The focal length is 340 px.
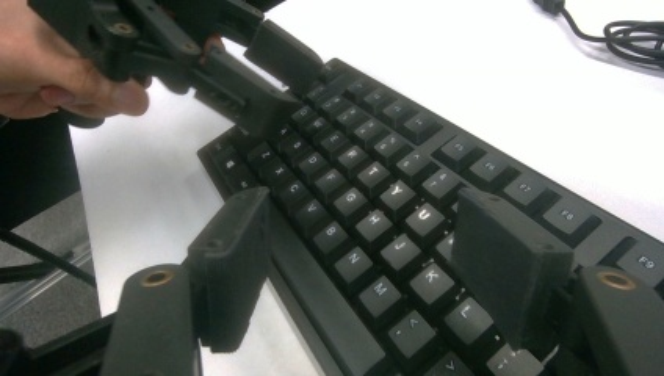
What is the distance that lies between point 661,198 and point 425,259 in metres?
0.113

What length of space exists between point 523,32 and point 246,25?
0.202 metres

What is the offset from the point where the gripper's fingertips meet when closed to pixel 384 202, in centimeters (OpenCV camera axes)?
(1.7, 0.1, 5.3)

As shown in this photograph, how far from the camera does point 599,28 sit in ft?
0.763

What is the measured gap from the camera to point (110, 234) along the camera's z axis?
235 millimetres

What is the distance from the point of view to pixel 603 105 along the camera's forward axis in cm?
19.3

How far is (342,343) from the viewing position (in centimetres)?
13.4

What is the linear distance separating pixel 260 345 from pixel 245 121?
0.105 metres

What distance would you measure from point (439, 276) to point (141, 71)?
142 millimetres

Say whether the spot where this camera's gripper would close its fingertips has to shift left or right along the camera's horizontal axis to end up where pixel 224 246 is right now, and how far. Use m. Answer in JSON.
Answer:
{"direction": "left", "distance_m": 0.031}

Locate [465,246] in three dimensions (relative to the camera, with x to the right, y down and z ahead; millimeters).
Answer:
(37, 16, 93)

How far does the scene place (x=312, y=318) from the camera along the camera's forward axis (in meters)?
0.145

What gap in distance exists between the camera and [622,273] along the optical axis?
6.5cm

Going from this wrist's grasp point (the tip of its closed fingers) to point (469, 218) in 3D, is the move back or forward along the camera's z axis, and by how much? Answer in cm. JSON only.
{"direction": "back", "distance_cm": 2.1}

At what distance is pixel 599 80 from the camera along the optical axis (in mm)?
205

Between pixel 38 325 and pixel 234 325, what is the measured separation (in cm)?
133.6

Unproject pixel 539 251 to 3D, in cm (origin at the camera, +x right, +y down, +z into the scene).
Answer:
(4.2, 1.3, 6.8)

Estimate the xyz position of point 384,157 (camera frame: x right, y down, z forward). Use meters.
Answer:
(0.028, -0.016, 0.183)

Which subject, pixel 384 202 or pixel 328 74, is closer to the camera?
pixel 384 202

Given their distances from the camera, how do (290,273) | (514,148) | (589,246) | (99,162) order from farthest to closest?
(99,162), (514,148), (290,273), (589,246)

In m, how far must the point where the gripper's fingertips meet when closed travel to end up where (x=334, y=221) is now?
0.057

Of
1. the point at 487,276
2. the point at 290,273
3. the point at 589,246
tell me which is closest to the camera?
the point at 487,276

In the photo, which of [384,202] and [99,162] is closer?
[384,202]

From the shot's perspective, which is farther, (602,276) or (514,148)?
(514,148)

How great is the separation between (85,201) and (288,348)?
215 millimetres

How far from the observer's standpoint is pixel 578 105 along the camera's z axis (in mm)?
197

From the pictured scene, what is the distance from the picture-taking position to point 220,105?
0.151 metres
